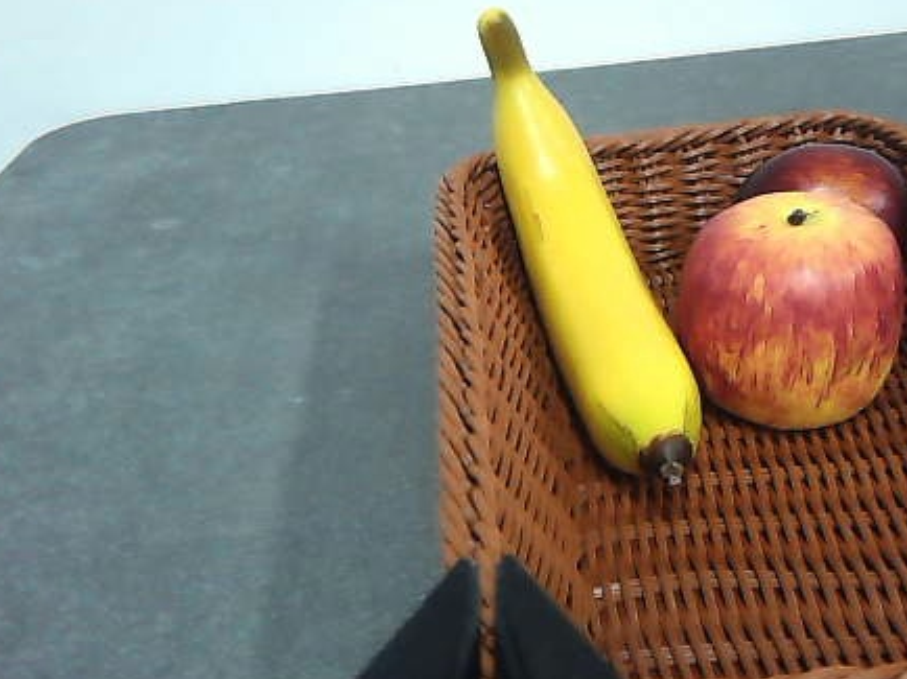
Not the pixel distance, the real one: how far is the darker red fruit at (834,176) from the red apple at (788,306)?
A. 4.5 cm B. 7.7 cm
B
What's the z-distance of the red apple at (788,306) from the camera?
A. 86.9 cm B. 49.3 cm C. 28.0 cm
C
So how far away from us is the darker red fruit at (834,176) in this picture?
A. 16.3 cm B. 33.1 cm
B
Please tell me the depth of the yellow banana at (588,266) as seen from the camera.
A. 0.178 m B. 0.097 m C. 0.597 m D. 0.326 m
D
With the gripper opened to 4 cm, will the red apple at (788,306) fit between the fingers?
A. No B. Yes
A
